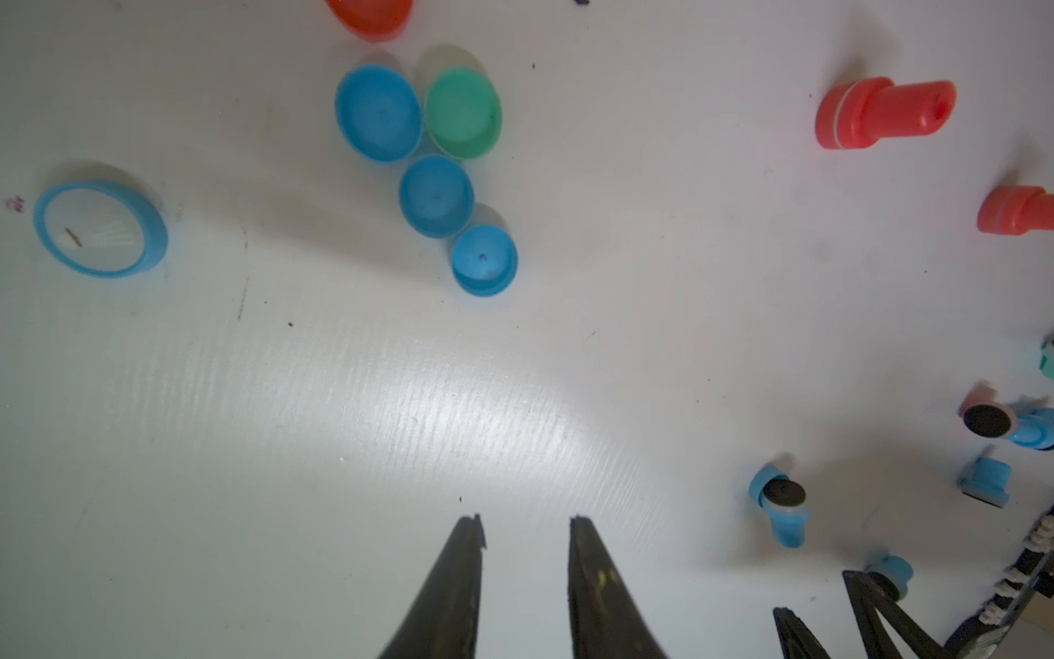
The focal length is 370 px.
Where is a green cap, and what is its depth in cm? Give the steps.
Position in the image: (462, 112)
Opposite edges: (425, 113), (502, 113)
Size in pixels = 502 − 425 = 77 px
Physical size ≈ 2.6 cm
Depth = focal length × physical size ÷ size in pixels = 370 × 2.6 ÷ 77 = 12.5 cm
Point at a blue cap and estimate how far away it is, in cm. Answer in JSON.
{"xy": [379, 110], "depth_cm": 12.0}
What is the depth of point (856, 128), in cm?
15.9
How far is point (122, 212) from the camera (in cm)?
10.7
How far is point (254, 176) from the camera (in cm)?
11.8
